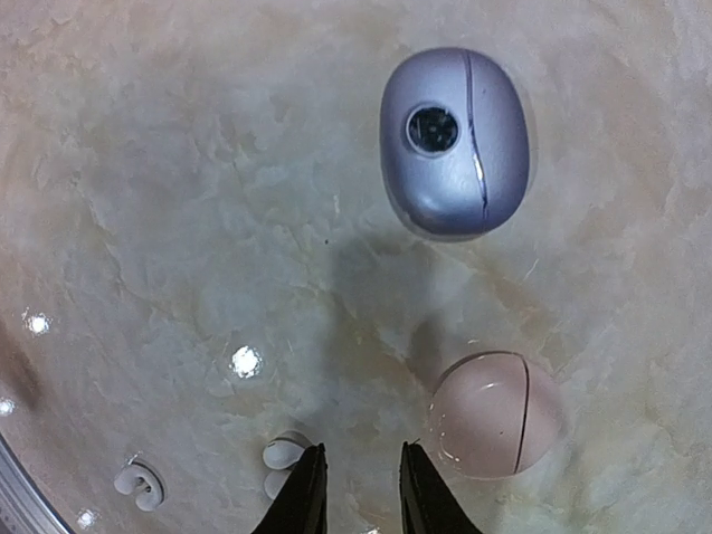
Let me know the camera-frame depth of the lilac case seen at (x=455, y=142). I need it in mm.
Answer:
around 105 millimeters
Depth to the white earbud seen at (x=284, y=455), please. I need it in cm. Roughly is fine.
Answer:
around 15 centimeters
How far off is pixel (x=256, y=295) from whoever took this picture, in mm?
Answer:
around 145 millimeters
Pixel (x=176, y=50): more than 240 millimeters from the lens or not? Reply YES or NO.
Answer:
NO
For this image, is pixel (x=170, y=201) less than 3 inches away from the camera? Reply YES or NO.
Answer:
NO
